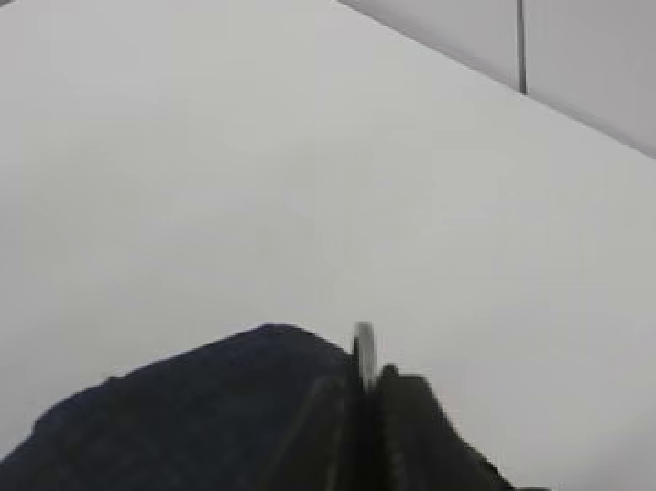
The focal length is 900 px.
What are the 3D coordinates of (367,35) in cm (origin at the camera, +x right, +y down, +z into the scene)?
(2.8, -15.1, 64.5)

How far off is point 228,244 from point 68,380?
0.112m

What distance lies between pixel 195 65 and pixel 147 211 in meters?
0.162

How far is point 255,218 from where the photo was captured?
522 millimetres

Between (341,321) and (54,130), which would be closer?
(341,321)

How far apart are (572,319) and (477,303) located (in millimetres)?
47

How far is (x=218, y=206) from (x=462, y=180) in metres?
0.145

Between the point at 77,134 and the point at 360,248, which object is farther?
the point at 77,134

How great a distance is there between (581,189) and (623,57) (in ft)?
0.235

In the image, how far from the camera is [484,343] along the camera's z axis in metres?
0.416

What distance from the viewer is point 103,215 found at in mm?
558

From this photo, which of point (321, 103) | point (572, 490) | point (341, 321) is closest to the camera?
point (572, 490)

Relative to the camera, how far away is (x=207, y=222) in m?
0.529

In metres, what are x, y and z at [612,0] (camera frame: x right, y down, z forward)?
(0.142, -0.122, 0.444)

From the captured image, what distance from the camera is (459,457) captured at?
0.306 feet

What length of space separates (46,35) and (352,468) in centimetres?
72.7

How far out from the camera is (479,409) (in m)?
0.390

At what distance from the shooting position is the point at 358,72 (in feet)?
2.010

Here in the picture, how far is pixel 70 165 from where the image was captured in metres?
0.607

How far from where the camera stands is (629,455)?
1.170 ft

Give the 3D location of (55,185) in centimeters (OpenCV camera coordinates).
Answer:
(-17.5, -3.8, 59.3)

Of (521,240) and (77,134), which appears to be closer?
(521,240)

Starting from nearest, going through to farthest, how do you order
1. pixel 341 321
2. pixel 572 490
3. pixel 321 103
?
1. pixel 572 490
2. pixel 341 321
3. pixel 321 103
